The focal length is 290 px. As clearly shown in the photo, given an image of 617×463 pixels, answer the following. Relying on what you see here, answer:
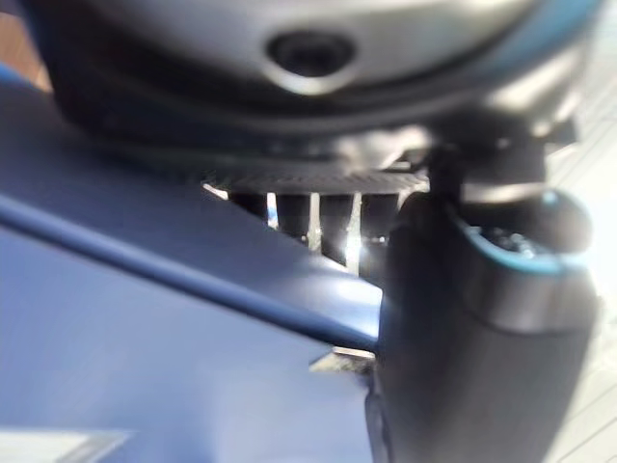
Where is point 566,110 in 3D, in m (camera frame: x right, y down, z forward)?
(0.040, -0.023, 0.046)

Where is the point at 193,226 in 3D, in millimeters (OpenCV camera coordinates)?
(-30, -6, 68)

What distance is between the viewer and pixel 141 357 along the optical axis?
67mm

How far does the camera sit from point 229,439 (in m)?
0.099

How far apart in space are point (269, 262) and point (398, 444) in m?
0.054

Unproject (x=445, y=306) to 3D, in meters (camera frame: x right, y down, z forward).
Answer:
(0.021, 0.009, 0.048)

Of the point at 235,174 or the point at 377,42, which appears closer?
the point at 377,42

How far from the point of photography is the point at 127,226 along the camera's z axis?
0.182 feet

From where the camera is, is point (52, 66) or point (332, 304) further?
point (332, 304)

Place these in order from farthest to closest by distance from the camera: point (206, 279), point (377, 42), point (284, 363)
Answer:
point (284, 363) > point (206, 279) > point (377, 42)

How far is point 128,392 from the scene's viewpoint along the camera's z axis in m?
0.075

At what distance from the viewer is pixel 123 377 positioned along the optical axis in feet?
0.231

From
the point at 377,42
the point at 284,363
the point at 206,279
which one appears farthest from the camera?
the point at 284,363

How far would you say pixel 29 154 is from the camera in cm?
5.0

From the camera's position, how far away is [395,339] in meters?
0.064

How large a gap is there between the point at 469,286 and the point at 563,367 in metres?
0.021

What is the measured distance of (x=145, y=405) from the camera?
8.0 centimetres

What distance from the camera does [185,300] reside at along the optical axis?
0.198 ft

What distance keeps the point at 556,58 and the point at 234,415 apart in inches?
4.45

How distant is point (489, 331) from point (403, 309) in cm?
1.9

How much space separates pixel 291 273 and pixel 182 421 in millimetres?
57

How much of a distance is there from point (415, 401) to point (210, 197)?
0.236 ft

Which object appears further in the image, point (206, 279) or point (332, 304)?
point (332, 304)
